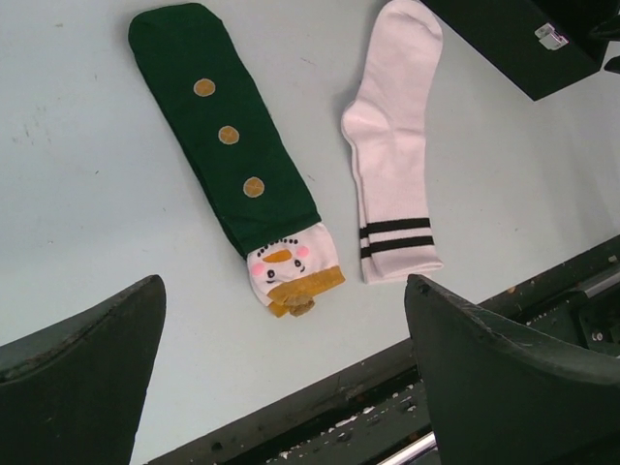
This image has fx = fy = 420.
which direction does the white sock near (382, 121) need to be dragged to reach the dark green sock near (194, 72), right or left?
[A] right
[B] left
B
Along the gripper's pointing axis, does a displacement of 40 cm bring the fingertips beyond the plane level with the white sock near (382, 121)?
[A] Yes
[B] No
A
